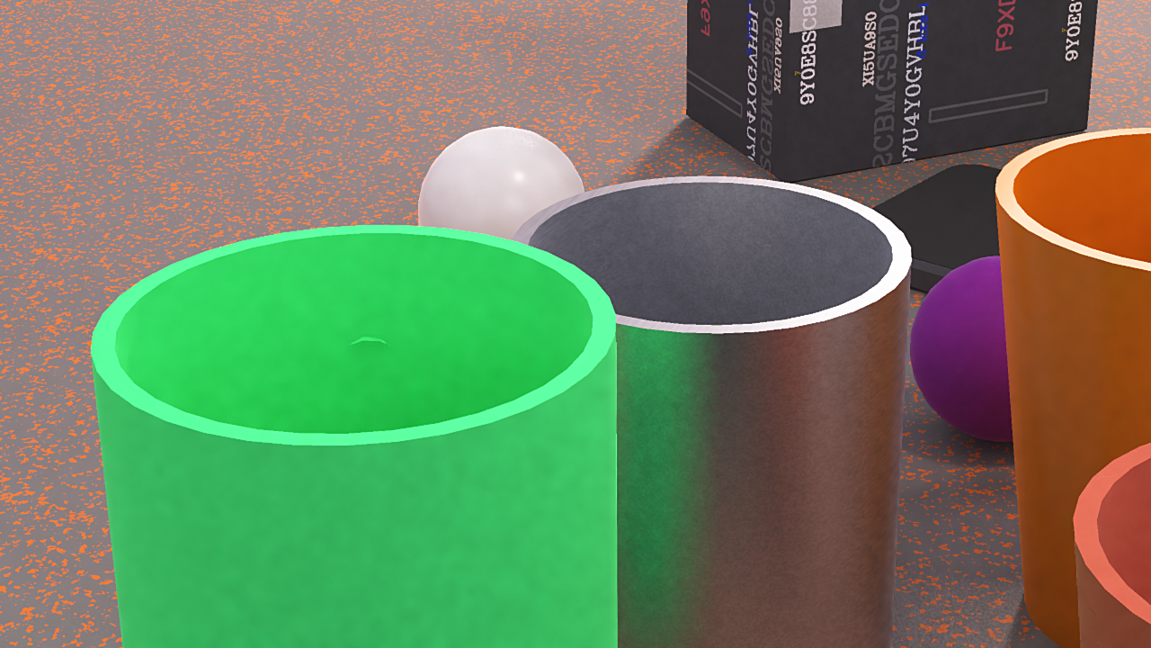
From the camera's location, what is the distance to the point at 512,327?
1.094 ft

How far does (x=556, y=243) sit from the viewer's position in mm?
413

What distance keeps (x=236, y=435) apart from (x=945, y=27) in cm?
39.8

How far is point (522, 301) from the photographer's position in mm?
330

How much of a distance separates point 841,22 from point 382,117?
0.474 ft

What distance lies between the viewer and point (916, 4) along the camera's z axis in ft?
2.076

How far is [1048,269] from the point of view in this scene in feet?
1.286

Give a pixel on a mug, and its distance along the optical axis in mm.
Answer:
[748,409], 371 mm

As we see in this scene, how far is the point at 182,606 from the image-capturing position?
0.962 feet

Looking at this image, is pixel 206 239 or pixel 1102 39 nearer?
pixel 206 239

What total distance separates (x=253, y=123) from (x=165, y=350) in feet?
1.218

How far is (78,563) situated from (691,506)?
142mm

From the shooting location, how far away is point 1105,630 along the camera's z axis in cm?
29.3

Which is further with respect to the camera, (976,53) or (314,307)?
(976,53)

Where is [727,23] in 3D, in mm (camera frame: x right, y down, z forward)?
(42, -83, 653)

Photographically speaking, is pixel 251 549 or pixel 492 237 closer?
pixel 251 549

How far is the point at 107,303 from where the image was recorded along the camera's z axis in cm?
57.2

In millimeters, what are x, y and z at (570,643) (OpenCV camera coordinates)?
(-1, 41, 304)
